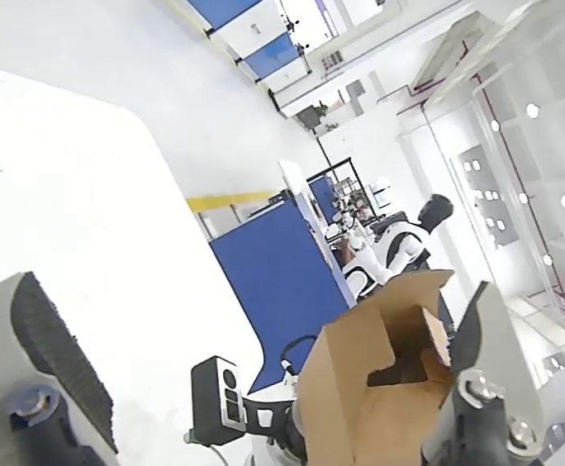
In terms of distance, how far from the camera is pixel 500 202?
7105 millimetres

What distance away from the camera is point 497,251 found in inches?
280.43

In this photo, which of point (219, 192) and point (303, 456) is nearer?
point (303, 456)

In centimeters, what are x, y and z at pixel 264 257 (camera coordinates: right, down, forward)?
(-6.4, 8.9, 143.8)

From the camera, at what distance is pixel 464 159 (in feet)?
23.71

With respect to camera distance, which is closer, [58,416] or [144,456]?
[58,416]

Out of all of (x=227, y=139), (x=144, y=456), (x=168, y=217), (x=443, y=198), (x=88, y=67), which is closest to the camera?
(x=144, y=456)

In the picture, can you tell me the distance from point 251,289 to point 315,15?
640.9 cm

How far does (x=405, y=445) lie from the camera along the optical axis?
196 mm

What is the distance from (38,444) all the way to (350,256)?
2938 millimetres

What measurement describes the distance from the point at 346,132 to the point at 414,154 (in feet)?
4.28

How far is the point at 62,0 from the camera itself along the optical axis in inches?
93.40

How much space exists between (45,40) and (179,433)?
2.22m

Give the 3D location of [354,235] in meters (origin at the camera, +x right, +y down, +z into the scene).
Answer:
(0.464, 0.015, 2.544)

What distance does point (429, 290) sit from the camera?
0.22 metres

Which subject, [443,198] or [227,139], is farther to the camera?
[227,139]

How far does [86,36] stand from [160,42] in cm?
134.7

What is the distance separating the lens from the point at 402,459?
19.7cm

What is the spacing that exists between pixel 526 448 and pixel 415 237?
2.67 meters

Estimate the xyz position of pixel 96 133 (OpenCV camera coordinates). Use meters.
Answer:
(-0.307, -0.164, 0.668)

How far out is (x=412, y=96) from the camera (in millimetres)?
7470

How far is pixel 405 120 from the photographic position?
740.0 centimetres

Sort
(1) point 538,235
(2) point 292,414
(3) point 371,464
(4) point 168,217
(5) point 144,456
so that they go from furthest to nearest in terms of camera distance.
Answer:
1. (1) point 538,235
2. (4) point 168,217
3. (5) point 144,456
4. (2) point 292,414
5. (3) point 371,464
